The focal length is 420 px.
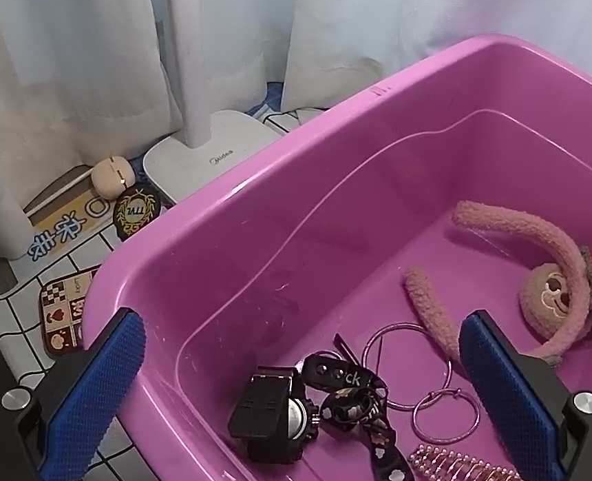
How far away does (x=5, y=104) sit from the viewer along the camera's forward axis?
323 millimetres

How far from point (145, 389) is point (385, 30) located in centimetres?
39.8

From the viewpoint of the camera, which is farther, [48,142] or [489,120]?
[48,142]

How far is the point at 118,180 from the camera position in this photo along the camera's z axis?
40.2 cm

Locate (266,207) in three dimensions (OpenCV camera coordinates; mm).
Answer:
(-13, -14, 187)

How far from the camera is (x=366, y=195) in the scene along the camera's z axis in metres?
0.26

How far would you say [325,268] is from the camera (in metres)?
0.27

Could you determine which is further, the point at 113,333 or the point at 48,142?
the point at 48,142

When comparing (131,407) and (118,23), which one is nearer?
(131,407)

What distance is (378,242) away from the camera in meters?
0.32

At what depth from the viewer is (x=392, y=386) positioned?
0.30m

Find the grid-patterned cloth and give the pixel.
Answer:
(138, 467)

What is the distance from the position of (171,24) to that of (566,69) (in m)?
0.33

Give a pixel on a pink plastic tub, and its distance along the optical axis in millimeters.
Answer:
[235, 211], 170 millimeters

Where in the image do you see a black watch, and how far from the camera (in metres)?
[272, 415], 0.182 metres

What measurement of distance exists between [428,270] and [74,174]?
1.253 ft

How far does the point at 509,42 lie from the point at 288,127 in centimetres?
26.6

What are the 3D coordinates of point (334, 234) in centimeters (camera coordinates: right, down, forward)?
(2.3, -0.3, 25.6)

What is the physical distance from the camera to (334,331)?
1.072ft

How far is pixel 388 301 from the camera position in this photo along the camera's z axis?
345 mm
